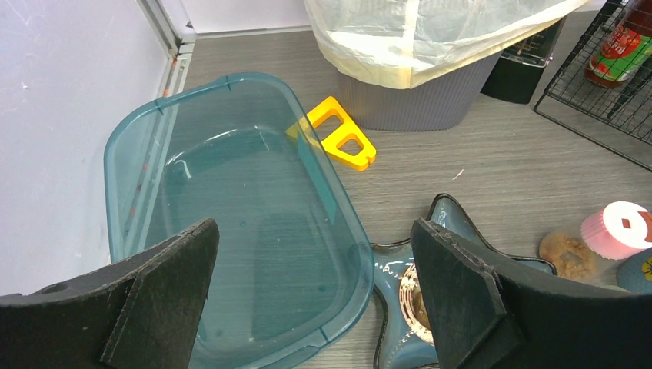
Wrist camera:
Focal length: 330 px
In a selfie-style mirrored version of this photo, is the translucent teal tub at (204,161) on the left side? No
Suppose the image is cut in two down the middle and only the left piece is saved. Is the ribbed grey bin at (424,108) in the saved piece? No
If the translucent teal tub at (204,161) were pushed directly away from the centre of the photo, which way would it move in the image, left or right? Left
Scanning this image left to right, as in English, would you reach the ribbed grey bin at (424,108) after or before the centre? After
